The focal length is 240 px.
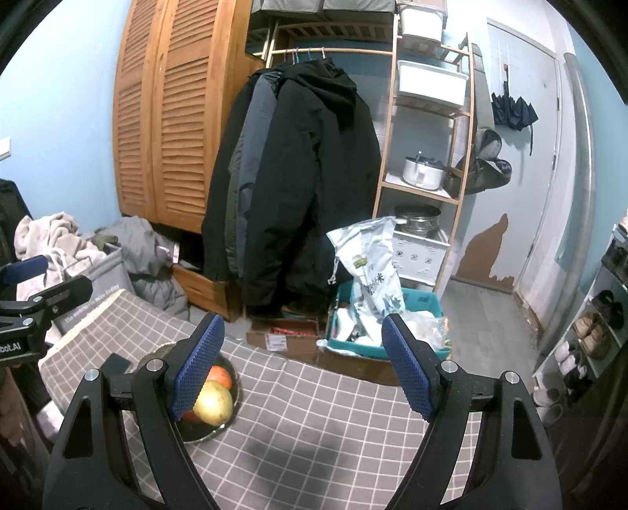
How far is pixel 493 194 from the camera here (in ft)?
3.951

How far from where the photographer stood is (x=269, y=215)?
2.036 ft

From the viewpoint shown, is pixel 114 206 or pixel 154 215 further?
pixel 114 206

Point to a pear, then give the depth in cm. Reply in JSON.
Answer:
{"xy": [214, 402], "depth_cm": 30.5}

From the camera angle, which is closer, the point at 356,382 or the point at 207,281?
the point at 356,382

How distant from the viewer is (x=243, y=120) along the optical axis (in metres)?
0.634

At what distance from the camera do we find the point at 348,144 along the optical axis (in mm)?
748

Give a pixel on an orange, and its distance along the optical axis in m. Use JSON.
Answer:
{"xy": [220, 375], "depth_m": 0.385}

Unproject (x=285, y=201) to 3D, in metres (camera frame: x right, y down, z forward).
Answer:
(-0.047, -0.135, 0.619)

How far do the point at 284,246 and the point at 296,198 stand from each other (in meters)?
0.143

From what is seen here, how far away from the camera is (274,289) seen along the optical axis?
0.755 meters

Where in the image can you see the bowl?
[232, 416]

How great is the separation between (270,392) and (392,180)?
746mm

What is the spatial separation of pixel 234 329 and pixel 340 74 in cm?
113.2

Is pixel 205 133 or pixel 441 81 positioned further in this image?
pixel 205 133

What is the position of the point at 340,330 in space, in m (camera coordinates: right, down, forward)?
(0.104, 0.221, 0.667)

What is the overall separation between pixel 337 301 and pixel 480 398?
25.95 inches

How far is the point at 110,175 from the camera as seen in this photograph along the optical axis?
94.2cm

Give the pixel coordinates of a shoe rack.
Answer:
(589,334)

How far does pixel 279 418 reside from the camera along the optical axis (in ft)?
1.216

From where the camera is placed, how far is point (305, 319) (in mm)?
973
